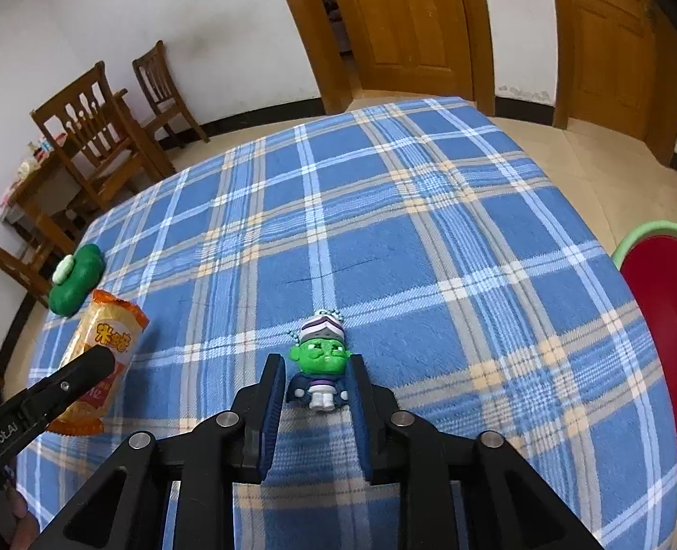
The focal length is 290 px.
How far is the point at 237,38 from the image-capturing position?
1252 millimetres

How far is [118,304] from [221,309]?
0.215 feet

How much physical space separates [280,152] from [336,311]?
0.652 ft

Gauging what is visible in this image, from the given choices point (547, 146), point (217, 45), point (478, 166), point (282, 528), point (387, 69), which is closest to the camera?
point (282, 528)

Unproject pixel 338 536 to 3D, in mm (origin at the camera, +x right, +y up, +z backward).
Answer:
(2, -108, -86)

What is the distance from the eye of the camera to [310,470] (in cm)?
10.7

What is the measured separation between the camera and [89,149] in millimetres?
831

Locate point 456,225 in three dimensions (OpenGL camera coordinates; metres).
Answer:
(0.072, 0.030, -0.168)

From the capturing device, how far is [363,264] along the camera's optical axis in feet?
0.548

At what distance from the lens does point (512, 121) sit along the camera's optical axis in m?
1.220

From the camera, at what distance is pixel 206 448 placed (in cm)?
6.1

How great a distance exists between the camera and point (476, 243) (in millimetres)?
156

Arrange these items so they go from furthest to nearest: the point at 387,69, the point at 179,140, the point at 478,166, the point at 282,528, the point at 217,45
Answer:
the point at 179,140, the point at 387,69, the point at 217,45, the point at 478,166, the point at 282,528

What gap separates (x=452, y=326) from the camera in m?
0.132

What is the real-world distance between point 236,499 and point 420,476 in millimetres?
100

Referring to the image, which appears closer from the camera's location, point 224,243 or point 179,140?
point 224,243

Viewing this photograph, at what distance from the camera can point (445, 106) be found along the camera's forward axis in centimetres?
27.2

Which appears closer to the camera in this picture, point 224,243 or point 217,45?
point 224,243

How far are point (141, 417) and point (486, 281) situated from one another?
217mm

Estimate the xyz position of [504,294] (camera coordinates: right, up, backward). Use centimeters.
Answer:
(8.5, -0.9, -13.3)

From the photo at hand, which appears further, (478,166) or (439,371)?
(478,166)

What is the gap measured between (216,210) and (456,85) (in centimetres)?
176.9

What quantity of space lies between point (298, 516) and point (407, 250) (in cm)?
14.8
